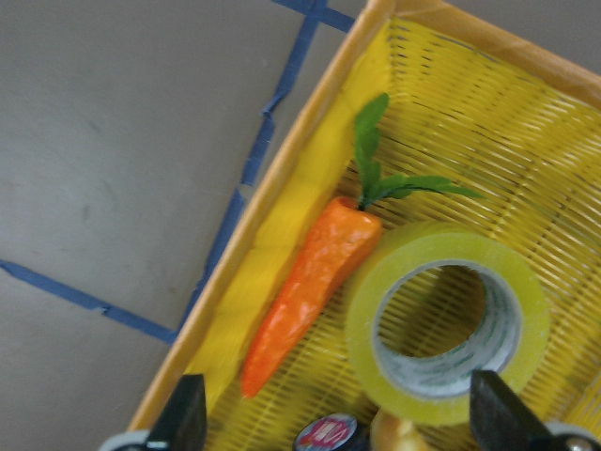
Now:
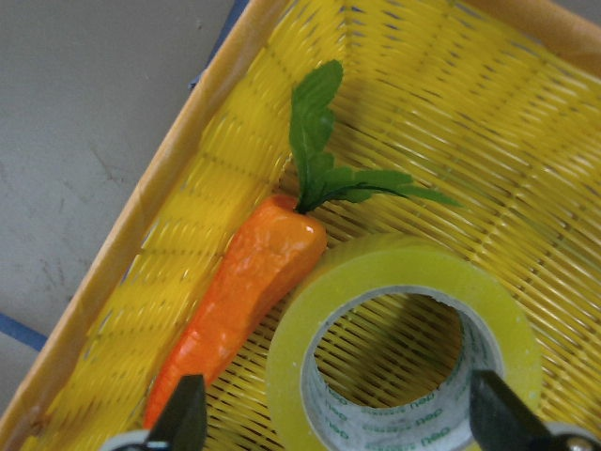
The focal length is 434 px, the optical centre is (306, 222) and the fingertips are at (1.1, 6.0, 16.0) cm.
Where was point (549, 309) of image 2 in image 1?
[551, 271]
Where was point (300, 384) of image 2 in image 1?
[372, 338]
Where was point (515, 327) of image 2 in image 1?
[528, 284]
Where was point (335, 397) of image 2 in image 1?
[389, 351]
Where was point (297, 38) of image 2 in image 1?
[359, 81]
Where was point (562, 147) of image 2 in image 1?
[556, 147]
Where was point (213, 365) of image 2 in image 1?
[297, 330]
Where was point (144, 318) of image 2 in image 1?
[246, 300]
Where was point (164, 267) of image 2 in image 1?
[262, 259]
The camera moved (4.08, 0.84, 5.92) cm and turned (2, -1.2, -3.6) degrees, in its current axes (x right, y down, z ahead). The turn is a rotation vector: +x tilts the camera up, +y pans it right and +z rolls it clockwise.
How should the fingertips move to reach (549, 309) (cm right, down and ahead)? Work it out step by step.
Match in image 1: (551, 271)
Lens distortion: small, but there's too little parallax to triangulate reliably
Depth by eye ≈ 21.9 cm
Right of the camera = (x - centre x) * depth / focal length = (549 - 306) * 21.9 / 434 = 12.3 cm
Down from the camera = (y - centre y) * depth / focal length = (309 - 222) * 21.9 / 434 = 4.4 cm
Offset = (right, down, depth) - fingertips = (12.3, 4.4, 21.9) - (1.1, 6.0, 16.0) = (11.2, -1.6, 5.9) cm
Between the fingers? no
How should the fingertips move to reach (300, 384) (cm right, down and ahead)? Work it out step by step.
Match in image 1: (372, 338)
Lens distortion: small
Without the rotation = (372, 338) rotated by (-2, 1.2, 3.6) degrees = (374, 359)
Disparity in x = 374 - 300 = 74 px
Pixels from centre = 374 - 306 = 68 px
Depth = (focal length * move right - pixels from centre * move ahead) / disparity = (434 * 4.08 - 68 * 5.92) / 74 = (1770.72 - 402.56) / 74 = 1368.16 / 74 = 18.5 cm
Right of the camera = (x - centre x) * depth / focal length = (300 - 306) * 18.5 / 434 = -0.3 cm
Down from the camera = (y - centre y) * depth / focal length = (384 - 222) * 18.5 / 434 = 6.9 cm
Offset = (right, down, depth) - fingertips = (-0.3, 6.9, 18.5) - (1.1, 6.0, 16.0) = (-1.4, 0.9, 2.5) cm
Between the fingers? no
